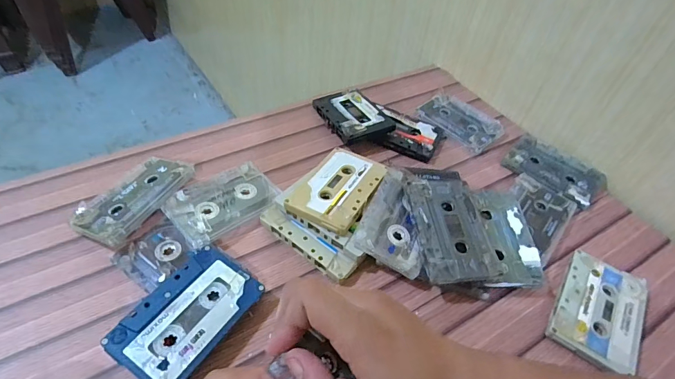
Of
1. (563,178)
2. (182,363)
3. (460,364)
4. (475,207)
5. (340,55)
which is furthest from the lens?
(340,55)

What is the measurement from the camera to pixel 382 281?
0.336 metres

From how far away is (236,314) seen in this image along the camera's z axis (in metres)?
0.293

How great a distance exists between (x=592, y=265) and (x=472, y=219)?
0.117m

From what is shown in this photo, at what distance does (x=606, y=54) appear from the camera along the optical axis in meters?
0.396

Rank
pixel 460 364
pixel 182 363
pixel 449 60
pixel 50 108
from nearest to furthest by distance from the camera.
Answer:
pixel 460 364 → pixel 182 363 → pixel 449 60 → pixel 50 108

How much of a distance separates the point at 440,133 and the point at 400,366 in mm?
325

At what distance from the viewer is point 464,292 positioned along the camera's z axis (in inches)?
13.10

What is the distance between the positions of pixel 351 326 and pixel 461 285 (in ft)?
0.531

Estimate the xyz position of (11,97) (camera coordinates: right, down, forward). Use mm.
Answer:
(-1389, -390, 1655)

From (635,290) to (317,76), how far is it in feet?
2.470

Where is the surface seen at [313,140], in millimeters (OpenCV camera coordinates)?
(-28, -58, 459)

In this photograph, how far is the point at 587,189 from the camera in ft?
1.386

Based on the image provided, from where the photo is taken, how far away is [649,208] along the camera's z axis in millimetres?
410

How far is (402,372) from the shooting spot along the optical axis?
203mm

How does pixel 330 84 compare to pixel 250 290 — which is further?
pixel 330 84

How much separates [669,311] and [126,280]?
471 mm

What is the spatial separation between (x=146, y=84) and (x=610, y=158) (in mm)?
1814

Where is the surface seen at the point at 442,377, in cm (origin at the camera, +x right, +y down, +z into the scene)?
(5.7, 10.3, 21.3)

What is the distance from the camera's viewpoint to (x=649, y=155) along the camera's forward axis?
15.57 inches

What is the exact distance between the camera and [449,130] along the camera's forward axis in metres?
0.480

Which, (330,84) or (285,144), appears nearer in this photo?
(285,144)

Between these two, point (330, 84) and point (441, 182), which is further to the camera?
point (330, 84)
